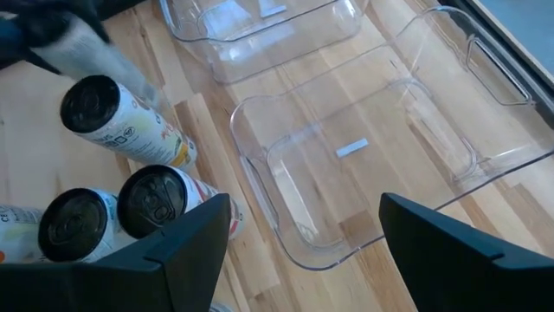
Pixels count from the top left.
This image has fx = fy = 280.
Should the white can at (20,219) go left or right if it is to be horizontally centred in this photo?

right

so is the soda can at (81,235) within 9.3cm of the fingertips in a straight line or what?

no

